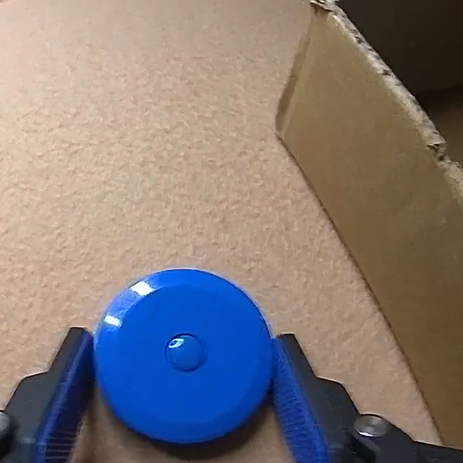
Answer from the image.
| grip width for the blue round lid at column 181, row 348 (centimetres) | 4.9 |
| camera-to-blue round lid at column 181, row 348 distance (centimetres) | 11.3 |
